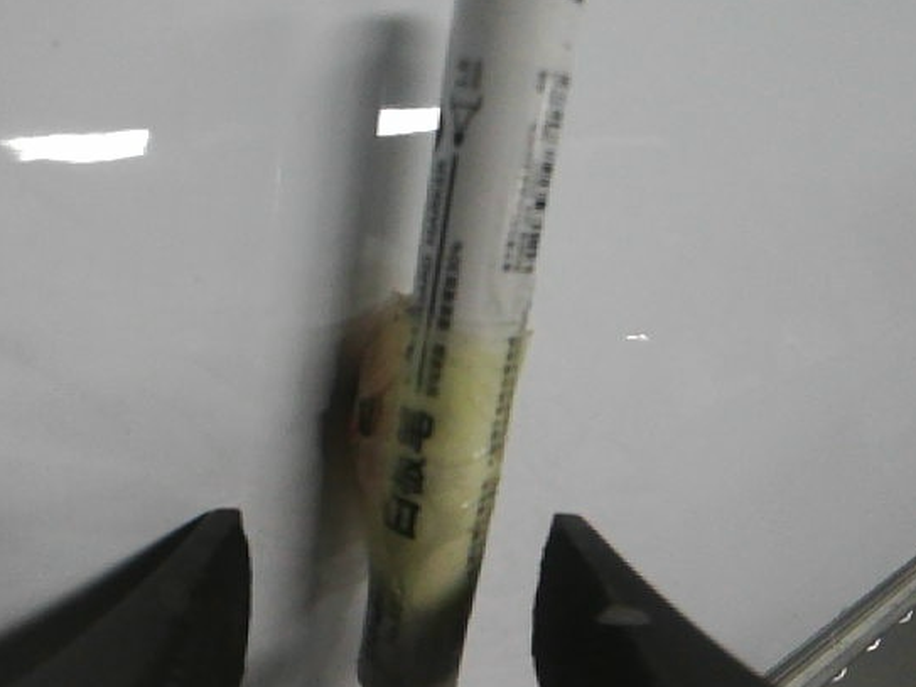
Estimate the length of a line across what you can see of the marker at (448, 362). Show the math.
Actual size ≈ 2.0 cm
Edges: (376, 349), (515, 376)
Size in the image = √((515 - 376)² + (376 - 349)²) = 142 px
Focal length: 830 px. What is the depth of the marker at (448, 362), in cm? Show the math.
Depth = focal length × actual size / size in the image = 830 × 2.0 / 142 = 11.7 cm
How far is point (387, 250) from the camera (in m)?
0.125
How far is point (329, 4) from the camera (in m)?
0.109
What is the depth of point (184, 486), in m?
0.115
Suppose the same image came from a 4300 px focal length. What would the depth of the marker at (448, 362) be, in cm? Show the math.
Depth = focal length × actual size / size in the image = 4300 × 2.0 / 142 = 60.6 cm
